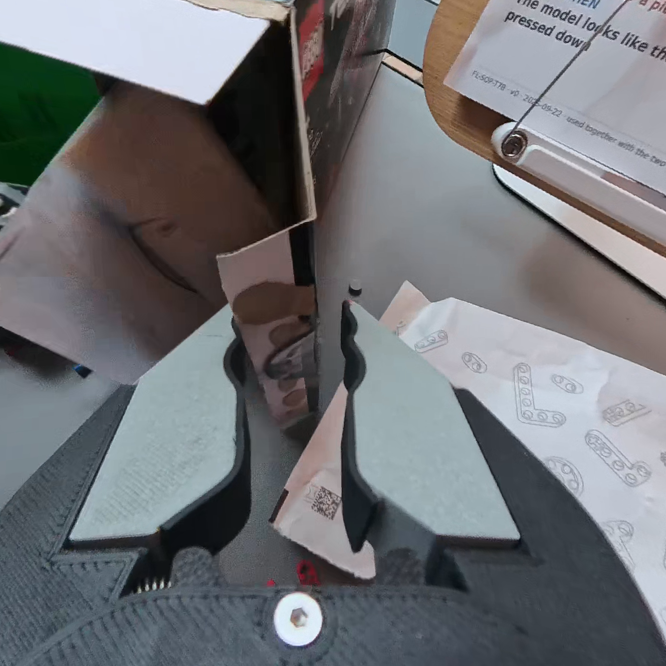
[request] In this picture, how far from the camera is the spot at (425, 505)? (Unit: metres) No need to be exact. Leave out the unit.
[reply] 0.07
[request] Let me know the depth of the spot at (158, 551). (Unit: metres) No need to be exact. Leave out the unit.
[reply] 0.06
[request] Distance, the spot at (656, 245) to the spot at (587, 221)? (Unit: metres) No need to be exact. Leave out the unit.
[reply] 0.09
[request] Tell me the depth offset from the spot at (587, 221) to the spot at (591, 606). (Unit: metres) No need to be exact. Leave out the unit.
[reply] -0.23
